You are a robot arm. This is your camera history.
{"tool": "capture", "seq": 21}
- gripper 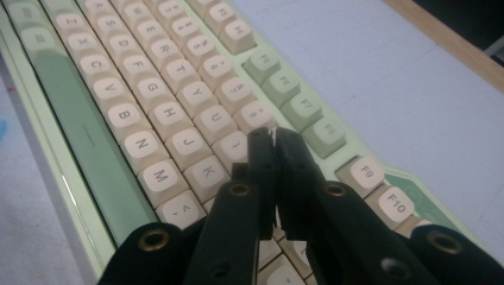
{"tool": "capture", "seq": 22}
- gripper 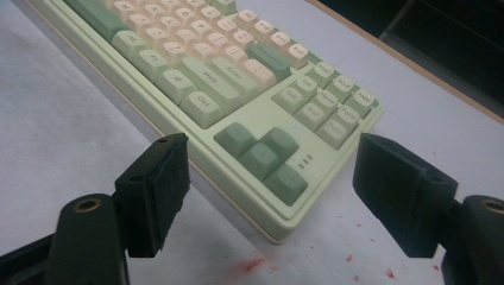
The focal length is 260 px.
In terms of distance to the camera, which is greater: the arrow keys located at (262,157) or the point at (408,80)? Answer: Looks like the point at (408,80).
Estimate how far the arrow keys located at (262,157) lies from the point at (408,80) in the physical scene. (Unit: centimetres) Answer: Close to 30.1cm.
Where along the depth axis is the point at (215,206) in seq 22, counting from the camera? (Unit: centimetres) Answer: Estimated at 14.7cm.
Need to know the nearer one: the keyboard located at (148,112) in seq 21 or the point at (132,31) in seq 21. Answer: The closer one is the keyboard located at (148,112) in seq 21.
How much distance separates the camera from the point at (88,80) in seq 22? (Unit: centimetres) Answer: It's 17.5cm away.
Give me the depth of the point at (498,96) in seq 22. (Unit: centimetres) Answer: 124.7cm or so.
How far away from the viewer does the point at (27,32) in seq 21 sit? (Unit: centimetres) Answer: Roughly 14.1cm from the viewpoint.
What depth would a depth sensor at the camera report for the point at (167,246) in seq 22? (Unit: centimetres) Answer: About 12.6cm from the camera.
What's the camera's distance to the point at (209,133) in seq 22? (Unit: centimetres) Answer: Approximately 15.1cm.
